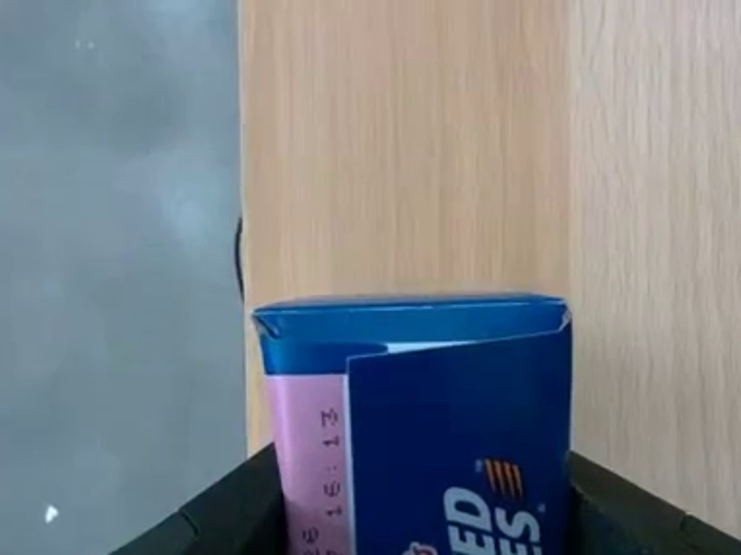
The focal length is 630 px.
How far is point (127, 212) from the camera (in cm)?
139.5
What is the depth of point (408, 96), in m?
0.193
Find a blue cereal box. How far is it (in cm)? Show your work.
Location: (421, 381)
Edge pixels: (286, 495), (565, 495)
Span in pixels = 565 − 286 = 279 px
True span ≈ 3.3 cm
Distance from the camera = focal length × true span ÷ span in pixels = 630 × 3.3 ÷ 279 = 7.5 cm
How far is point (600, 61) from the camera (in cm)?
17.7
